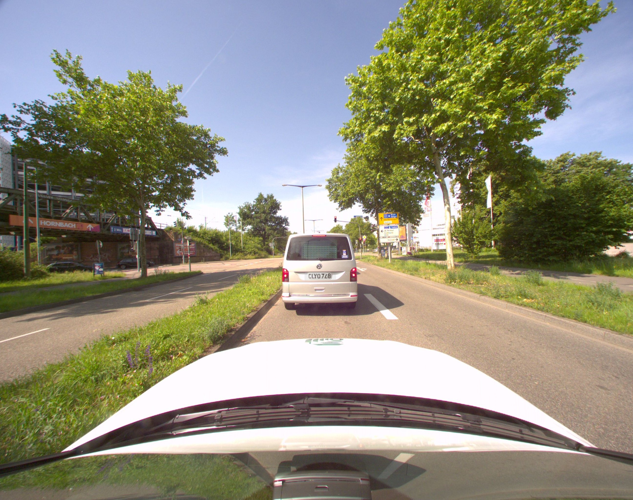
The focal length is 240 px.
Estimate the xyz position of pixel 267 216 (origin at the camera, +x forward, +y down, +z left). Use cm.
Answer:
(7806, -1047, 1775)

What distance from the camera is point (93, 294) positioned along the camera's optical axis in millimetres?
10059

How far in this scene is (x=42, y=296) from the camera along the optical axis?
10019mm

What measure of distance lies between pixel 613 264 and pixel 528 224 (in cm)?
419

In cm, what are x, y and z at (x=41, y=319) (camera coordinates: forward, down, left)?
(650, 193, 766)

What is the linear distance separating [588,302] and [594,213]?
11.9m

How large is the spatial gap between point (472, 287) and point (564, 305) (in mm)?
2811

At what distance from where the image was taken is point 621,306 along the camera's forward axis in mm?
4323

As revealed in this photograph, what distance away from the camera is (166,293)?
1005cm

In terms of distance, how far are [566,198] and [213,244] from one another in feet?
175

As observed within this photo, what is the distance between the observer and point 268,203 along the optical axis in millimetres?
78870

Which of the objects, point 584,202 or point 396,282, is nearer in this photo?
point 396,282

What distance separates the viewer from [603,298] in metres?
5.82

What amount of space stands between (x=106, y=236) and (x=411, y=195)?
154 feet

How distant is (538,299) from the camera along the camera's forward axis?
18.4ft

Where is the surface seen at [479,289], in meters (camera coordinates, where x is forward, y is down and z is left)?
(7.25, 1.24, -4.86)

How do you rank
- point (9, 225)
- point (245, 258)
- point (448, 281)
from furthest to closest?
point (245, 258)
point (9, 225)
point (448, 281)

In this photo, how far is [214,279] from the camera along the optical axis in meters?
15.2

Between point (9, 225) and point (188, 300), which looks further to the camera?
point (9, 225)

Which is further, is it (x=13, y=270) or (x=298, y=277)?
(x=13, y=270)

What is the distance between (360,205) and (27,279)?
29.8 metres

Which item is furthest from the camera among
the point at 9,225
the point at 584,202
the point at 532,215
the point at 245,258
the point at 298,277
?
the point at 245,258

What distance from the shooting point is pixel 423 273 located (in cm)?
1251
